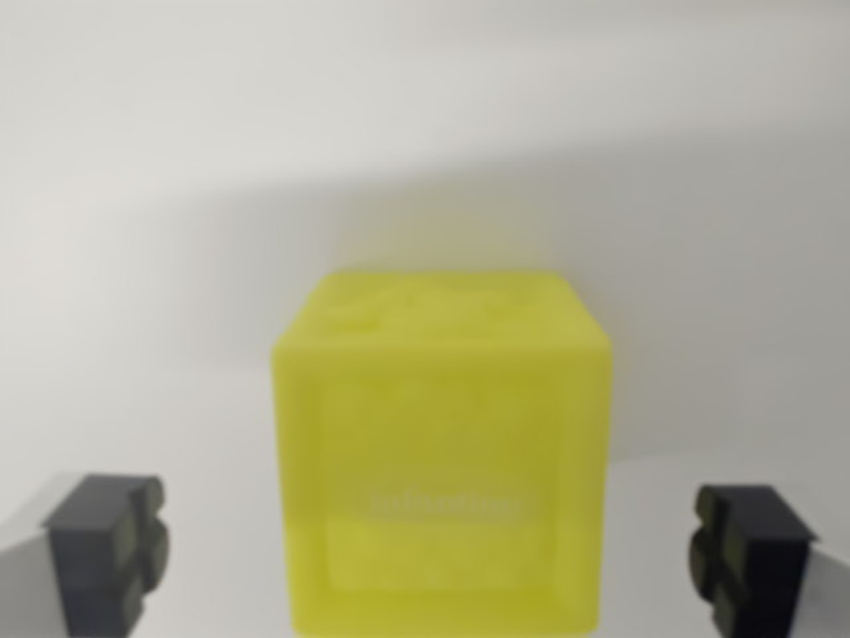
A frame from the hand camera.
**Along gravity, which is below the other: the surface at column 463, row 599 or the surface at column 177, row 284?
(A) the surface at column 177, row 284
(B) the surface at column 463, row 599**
A

